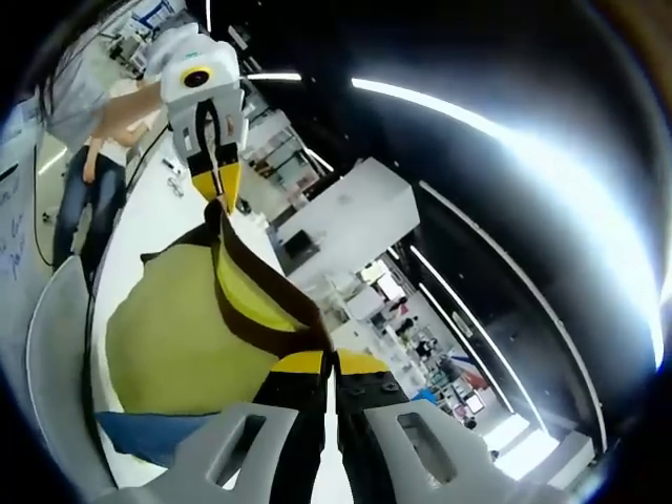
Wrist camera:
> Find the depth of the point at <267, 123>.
207.0 in.
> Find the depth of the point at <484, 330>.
148.7 in.
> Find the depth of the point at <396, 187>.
122.6 in.
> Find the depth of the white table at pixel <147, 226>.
24.4 in.
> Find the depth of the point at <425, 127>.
85.8 in.
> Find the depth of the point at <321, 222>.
134.0 in.
